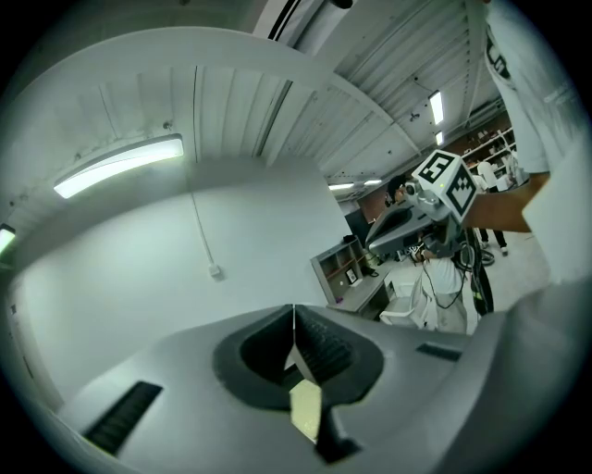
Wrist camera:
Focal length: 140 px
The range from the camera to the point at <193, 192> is 4.0ft.
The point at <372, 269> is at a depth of 6.0ft.
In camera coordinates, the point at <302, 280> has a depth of 4.9ft.
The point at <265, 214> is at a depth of 5.0ft.
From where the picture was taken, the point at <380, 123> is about 6.0ft away.
